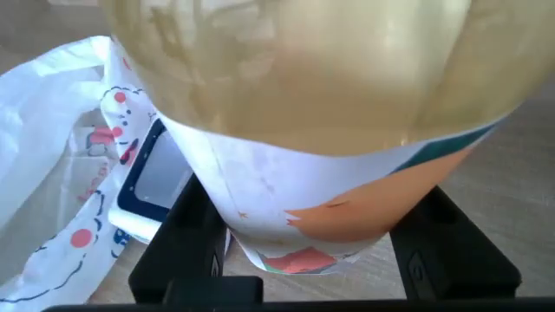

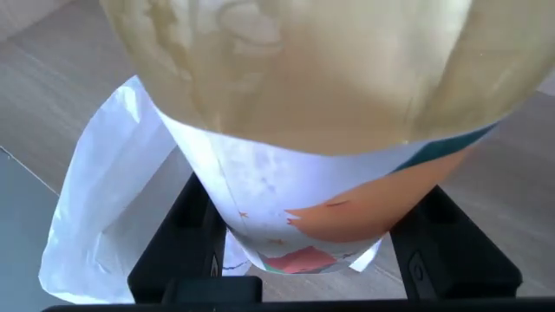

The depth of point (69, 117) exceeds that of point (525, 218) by 10cm.
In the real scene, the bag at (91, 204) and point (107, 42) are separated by 37cm, point to point.
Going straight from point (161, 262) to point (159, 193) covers 29cm.
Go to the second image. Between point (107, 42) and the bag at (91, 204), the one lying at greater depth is point (107, 42).
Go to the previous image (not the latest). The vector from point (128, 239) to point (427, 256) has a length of 26cm.
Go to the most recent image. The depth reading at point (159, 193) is 34cm.
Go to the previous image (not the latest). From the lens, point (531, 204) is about 21cm away.
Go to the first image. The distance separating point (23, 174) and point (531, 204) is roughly 50cm.
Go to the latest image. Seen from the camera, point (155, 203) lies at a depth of 33cm.
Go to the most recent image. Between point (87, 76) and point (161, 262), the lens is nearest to point (161, 262).
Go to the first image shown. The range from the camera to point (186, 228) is 8cm.
